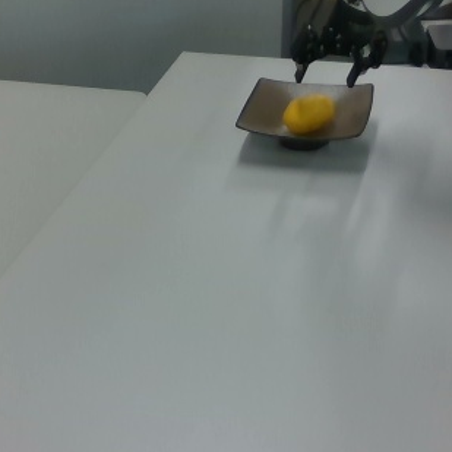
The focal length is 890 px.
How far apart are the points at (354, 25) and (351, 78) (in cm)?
14.4
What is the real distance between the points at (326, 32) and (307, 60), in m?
0.056
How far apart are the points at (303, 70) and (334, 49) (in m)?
0.064
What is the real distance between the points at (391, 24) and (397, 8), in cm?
3.2
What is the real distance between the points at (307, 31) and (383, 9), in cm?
22.2
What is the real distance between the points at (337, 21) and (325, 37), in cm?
3.7
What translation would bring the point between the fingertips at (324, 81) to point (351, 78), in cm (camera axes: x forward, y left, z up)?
-0.3, -4.6, 0.4
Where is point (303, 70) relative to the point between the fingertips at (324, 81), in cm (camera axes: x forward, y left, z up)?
-3.6, 4.1, 0.8
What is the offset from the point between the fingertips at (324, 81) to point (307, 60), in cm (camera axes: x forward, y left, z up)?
-5.5, 3.8, 2.0
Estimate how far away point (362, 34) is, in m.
1.386
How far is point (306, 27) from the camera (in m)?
1.418
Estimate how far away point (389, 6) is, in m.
1.193
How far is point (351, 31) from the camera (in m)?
1.382
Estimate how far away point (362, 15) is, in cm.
136.2
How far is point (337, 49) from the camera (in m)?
1.428
